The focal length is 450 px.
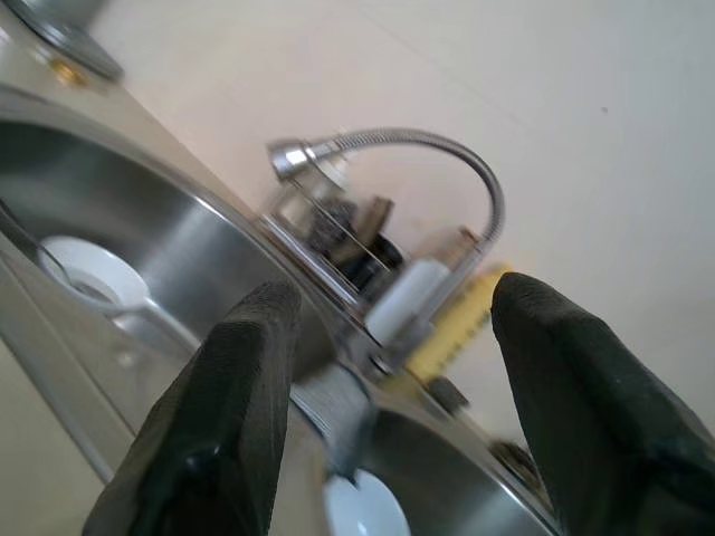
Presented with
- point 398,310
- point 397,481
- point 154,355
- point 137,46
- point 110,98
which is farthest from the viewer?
point 137,46

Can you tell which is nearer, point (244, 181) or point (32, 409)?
point (32, 409)

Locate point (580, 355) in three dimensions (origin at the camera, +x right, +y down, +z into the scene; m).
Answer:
(0.033, 0.014, 0.067)

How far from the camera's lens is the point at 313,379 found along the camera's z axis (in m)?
0.376

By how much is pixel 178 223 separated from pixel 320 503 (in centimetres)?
43.5

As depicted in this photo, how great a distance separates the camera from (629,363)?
0.210 ft

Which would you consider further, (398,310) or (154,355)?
(398,310)

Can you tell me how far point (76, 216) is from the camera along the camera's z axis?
0.511 metres

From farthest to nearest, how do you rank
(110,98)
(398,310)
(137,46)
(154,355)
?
1. (137,46)
2. (110,98)
3. (398,310)
4. (154,355)

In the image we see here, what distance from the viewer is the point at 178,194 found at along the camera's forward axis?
578 millimetres

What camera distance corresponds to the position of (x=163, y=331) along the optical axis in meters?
0.559

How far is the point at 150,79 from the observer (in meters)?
0.813

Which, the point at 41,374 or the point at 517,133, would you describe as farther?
the point at 517,133

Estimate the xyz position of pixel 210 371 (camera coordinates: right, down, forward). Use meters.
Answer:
(-0.021, 0.015, 0.064)

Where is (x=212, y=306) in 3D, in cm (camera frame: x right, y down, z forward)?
(-18.9, 5.7, 59.4)

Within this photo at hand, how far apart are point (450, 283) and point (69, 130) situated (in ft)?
1.428

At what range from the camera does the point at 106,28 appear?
84.8 centimetres

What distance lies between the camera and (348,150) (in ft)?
1.505

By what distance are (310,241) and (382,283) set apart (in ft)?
0.384

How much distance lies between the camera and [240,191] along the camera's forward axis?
0.728 meters

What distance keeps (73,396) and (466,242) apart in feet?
1.548

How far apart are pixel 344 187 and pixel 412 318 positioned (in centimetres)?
22.6
